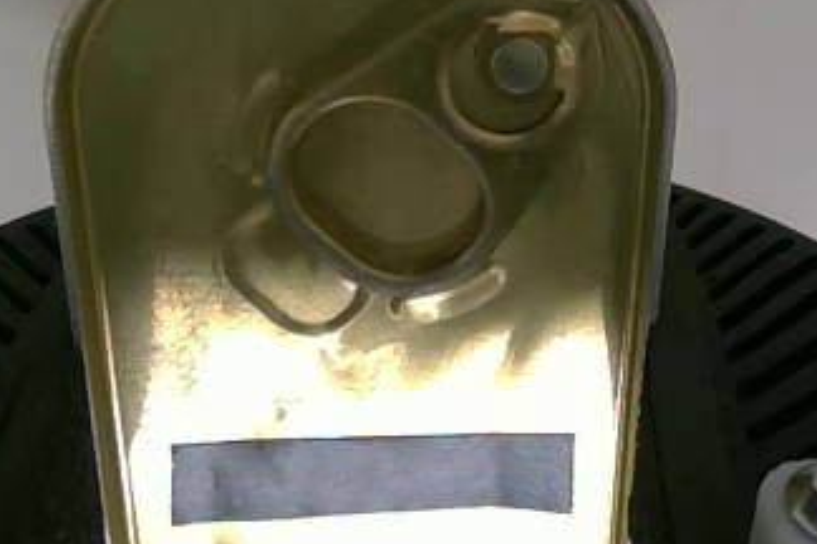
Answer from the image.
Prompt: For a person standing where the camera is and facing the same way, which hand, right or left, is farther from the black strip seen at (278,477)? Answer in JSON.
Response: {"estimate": "right"}

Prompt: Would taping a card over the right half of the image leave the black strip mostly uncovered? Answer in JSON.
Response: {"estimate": "yes"}

